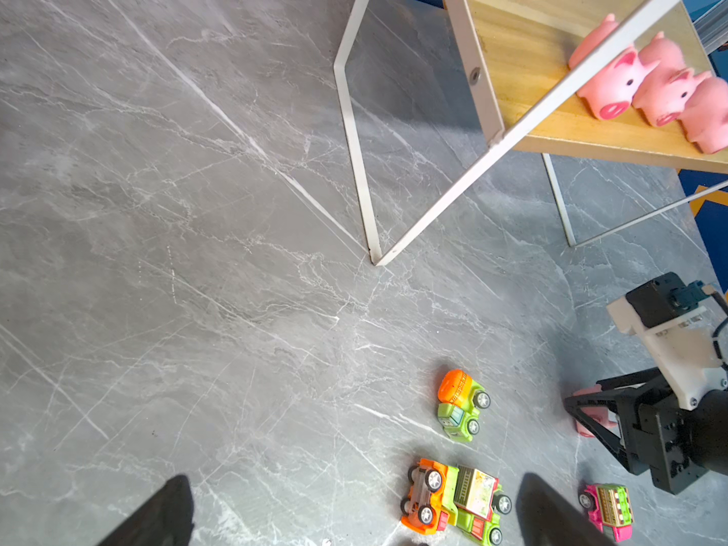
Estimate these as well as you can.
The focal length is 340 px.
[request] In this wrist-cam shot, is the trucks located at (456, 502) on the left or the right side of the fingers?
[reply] right
